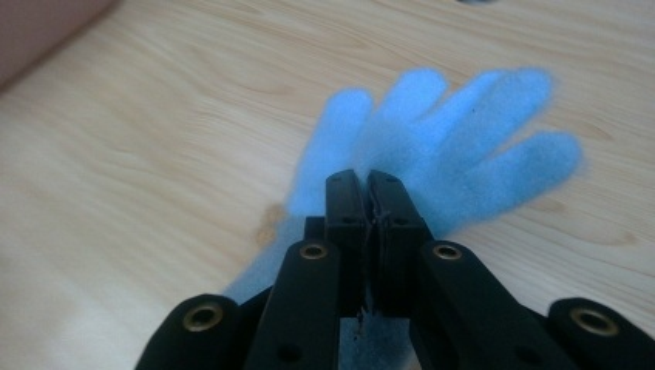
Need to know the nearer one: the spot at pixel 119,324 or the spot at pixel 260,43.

the spot at pixel 119,324

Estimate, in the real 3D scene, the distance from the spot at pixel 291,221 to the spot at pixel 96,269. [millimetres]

109 mm

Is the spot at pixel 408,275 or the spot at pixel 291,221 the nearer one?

the spot at pixel 408,275

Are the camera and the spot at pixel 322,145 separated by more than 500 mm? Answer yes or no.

no

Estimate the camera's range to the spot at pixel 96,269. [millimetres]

182 mm

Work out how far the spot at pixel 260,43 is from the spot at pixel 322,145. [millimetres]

112 mm

